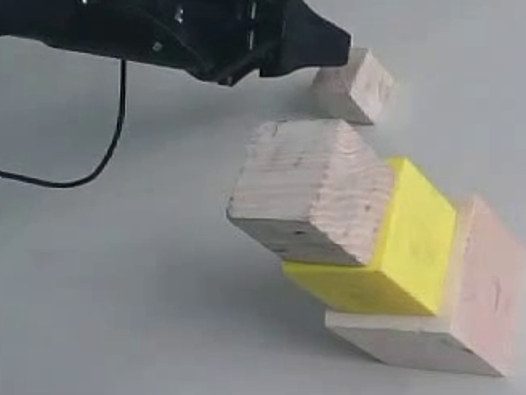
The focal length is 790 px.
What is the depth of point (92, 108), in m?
0.791
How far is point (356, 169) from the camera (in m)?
0.344
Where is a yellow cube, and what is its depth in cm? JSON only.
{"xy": [401, 280], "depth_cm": 37.0}
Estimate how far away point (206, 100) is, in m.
0.703
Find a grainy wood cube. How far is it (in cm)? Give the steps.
Location: (313, 191)
Opposite edges: (244, 169), (385, 213)
Size in the image = √((385 − 244)² + (213 − 169)²) = 148 px
Physical size ≈ 6.6 cm
Depth = focal length × physical size / size in the image = 790 × 6.6 / 148 = 35.2 cm
